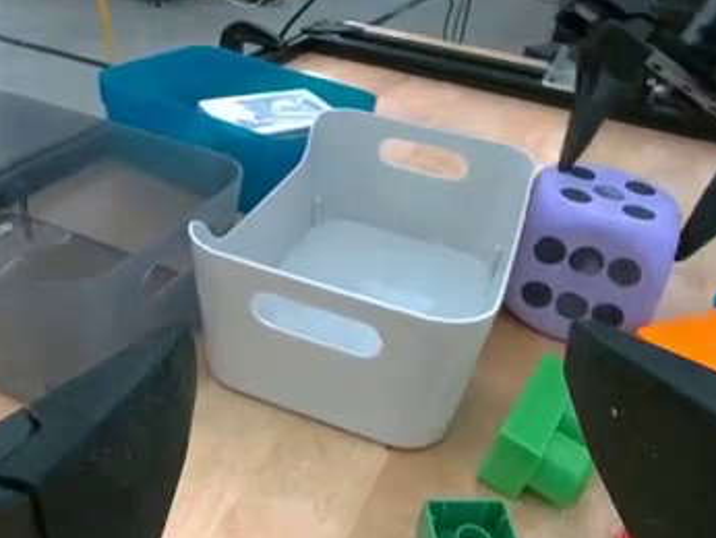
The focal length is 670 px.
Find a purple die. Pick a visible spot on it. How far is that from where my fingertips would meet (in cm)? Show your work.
Where the fingertips would meet: at (378, 343), depth: about 11.0 cm
Purple die: at (592, 263), depth: about 36.7 cm
Forward = object depth - fingertip depth = 36.7 - 11.0 = 25.7 cm
Right of the fingertips: about 14.2 cm
Down from the fingertips: about 0.2 cm
Distance = sqrt(forward^2 + right^2 + down^2) = sqrt(25.7^2 + 14.2^2 + 0.2^2) = 29.4 cm
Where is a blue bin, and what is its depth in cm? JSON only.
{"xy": [207, 77], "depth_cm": 58.6}
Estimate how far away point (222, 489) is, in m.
0.28
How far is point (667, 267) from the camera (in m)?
0.35
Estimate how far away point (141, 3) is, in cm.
422.9
